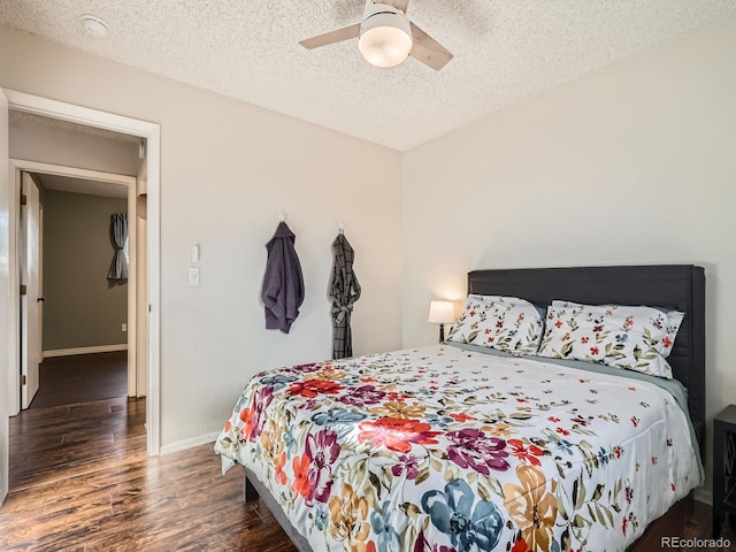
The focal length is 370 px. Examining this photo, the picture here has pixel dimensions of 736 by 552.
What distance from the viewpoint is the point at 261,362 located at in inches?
120

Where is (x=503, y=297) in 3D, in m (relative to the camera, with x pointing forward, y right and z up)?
(2.89, 1.05, -0.17)

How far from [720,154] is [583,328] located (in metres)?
1.18

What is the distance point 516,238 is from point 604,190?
0.70 m

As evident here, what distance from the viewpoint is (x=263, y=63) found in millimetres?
2463

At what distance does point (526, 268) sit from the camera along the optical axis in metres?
2.90

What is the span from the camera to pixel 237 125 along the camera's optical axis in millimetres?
2934

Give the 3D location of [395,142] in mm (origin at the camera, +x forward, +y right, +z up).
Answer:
(3826, 278, 1378)

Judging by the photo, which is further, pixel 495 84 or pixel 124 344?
pixel 124 344

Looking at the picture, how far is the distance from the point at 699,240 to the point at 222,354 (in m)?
3.19

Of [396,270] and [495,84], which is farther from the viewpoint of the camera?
[396,270]

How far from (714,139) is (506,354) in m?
1.68

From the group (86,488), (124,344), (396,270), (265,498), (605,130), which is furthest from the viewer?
(124,344)

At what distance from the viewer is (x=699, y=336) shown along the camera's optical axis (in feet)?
6.61

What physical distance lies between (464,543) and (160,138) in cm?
288

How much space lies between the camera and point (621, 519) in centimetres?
126

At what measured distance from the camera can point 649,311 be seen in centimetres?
208

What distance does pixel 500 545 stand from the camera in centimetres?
92

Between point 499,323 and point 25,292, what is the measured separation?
4.12 m

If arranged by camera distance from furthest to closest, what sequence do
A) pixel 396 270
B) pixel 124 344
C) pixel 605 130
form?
pixel 124 344 > pixel 396 270 > pixel 605 130

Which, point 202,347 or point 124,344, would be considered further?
point 124,344

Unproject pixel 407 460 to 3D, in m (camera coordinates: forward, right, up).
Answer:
(1.07, 0.11, -0.53)

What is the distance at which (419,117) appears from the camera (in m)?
3.28
